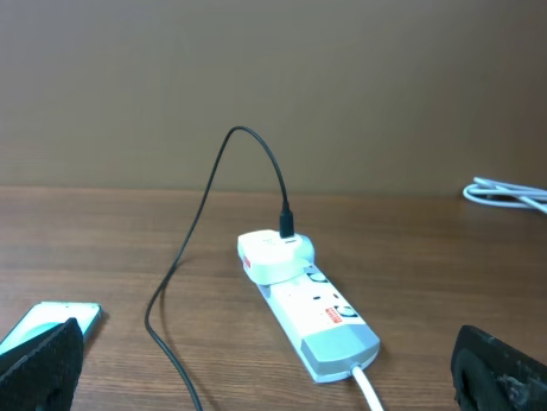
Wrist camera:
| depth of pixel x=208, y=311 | 38.1 centimeters |
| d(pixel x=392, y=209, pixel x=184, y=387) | 41.7 centimeters |
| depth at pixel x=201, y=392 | 29.8 centimeters |
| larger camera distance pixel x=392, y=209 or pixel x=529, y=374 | Pixel x=392, y=209 |
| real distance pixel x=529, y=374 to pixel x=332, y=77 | 55.4 centimeters |
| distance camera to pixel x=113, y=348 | 33.4 centimeters |
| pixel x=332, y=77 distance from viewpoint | 57.5 centimeters |
